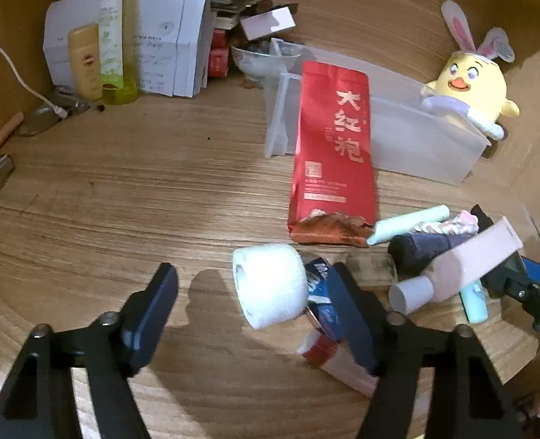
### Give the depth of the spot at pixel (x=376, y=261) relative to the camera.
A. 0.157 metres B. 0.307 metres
A

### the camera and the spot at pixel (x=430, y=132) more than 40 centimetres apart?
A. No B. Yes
A

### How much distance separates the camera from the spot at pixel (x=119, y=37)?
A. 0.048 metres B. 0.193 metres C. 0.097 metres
B

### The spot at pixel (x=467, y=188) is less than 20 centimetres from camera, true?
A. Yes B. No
B

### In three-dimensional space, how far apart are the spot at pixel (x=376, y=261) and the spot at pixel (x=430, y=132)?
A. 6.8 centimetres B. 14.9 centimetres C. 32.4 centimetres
B

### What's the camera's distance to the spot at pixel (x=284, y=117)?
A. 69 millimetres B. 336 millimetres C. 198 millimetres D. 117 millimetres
C

